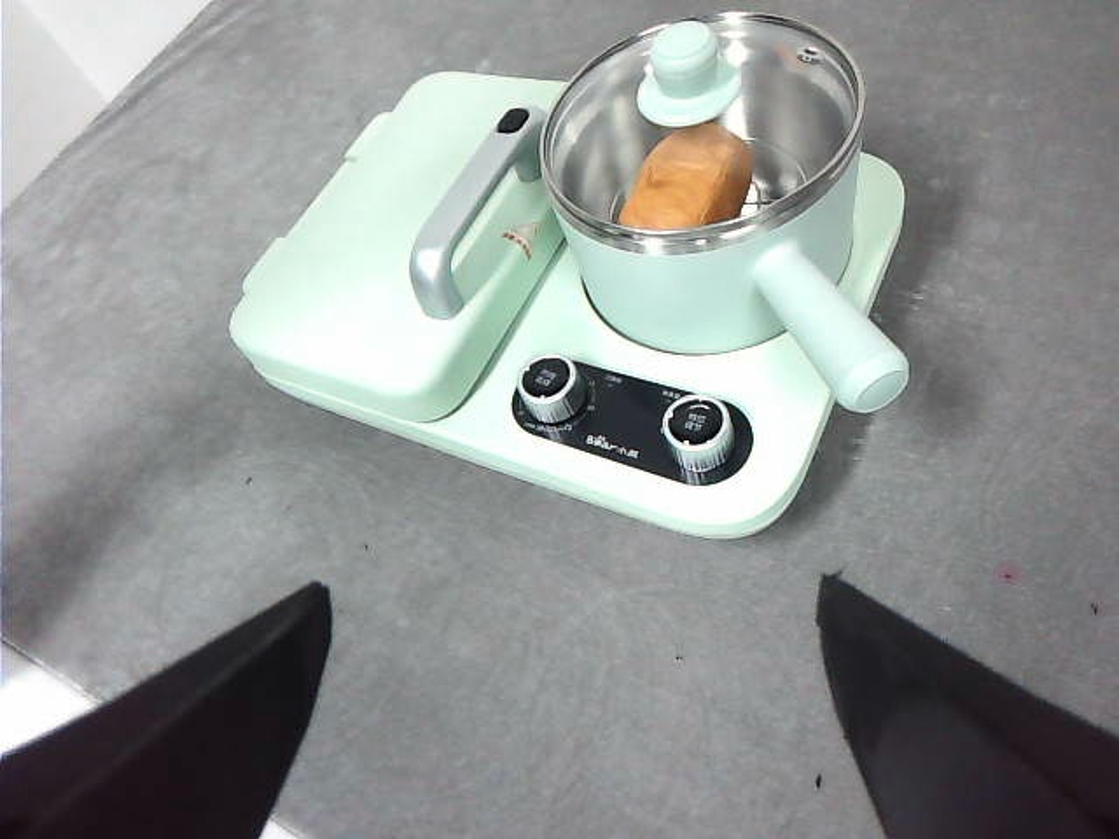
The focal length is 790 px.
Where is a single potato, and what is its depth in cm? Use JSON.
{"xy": [688, 177], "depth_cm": 37.4}
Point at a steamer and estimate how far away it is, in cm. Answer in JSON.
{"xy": [698, 280], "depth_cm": 36.8}
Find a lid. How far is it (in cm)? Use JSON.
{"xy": [698, 90], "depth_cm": 35.3}
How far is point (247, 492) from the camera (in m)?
0.52
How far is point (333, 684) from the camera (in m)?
0.43
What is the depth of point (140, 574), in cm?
50.8
